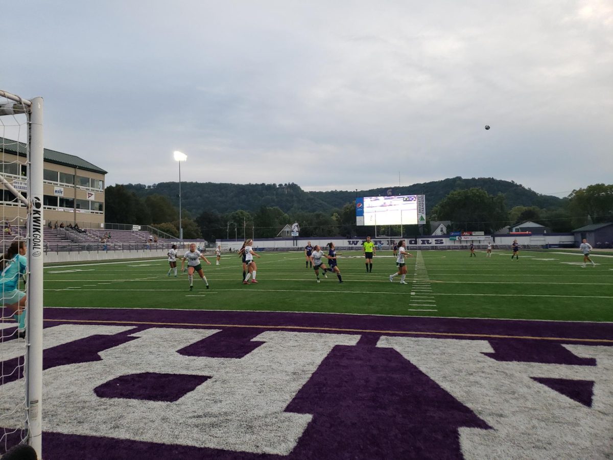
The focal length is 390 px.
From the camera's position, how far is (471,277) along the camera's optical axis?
18.9 m

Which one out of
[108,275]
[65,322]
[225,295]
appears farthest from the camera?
[108,275]

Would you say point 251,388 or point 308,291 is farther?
point 308,291

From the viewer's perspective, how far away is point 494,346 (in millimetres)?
6766

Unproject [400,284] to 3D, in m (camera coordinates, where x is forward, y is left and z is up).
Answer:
(16.06, -3.88, -2.26)

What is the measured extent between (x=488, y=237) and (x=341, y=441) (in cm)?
7289

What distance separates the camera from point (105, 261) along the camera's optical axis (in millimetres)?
36656

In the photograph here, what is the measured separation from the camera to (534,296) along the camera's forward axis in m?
12.6

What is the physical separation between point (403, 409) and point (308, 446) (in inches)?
51.7

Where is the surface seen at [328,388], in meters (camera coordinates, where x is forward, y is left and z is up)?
(4.91, -0.27, -1.99)

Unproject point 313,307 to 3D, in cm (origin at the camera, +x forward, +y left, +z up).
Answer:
(1088, -19, -217)

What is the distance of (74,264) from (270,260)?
16.3 metres

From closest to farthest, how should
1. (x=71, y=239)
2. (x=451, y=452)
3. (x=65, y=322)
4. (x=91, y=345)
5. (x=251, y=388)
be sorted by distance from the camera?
(x=451, y=452), (x=251, y=388), (x=91, y=345), (x=65, y=322), (x=71, y=239)

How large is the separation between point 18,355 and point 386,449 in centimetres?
629

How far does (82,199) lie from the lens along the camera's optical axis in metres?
50.1

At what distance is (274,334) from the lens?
25.5 feet

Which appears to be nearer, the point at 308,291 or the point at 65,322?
the point at 65,322

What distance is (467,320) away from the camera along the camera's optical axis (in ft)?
29.7

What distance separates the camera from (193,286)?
16.6m

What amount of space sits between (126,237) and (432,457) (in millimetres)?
53286

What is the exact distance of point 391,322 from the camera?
884 centimetres

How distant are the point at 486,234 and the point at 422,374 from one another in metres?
78.2

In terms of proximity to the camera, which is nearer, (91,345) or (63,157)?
(91,345)
